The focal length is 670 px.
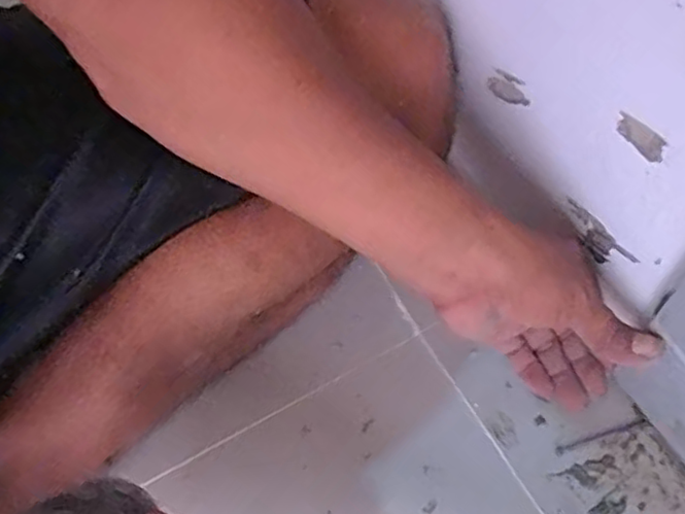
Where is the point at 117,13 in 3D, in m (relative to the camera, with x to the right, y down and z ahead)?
(-0.105, -0.114, 0.346)

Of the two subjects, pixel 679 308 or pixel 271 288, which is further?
pixel 271 288

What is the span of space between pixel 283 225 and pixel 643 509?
0.29 meters

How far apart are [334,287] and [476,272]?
0.15 meters

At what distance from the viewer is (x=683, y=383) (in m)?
0.38

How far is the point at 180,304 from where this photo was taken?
0.40 meters

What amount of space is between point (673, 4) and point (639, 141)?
2.95 inches

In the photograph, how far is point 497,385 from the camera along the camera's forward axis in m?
0.46

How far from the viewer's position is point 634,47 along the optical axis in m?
0.33

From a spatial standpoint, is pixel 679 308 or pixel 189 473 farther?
pixel 189 473

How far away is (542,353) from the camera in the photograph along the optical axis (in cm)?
45.1

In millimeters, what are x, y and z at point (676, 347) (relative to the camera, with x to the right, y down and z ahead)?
(195, 53, 370)

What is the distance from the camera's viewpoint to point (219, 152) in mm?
369

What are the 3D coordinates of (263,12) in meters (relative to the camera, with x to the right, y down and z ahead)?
(-0.037, -0.117, 0.346)

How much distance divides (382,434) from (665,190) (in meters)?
0.24

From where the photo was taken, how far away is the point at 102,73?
0.37m

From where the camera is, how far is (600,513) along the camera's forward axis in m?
0.41

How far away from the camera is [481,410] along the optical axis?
1.475 ft

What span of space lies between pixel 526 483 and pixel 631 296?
14.1 centimetres

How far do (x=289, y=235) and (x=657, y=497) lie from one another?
0.953ft
